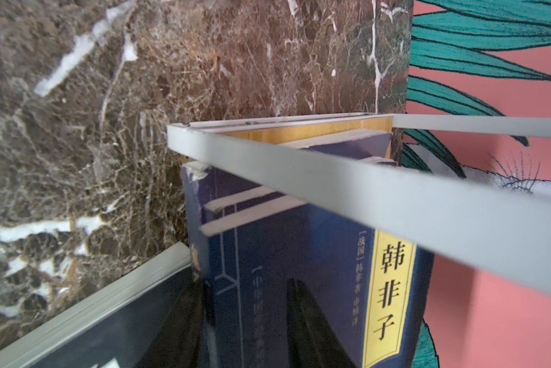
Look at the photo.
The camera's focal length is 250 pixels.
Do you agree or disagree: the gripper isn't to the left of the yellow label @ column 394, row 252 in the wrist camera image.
disagree
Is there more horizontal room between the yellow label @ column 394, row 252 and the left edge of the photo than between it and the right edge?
yes
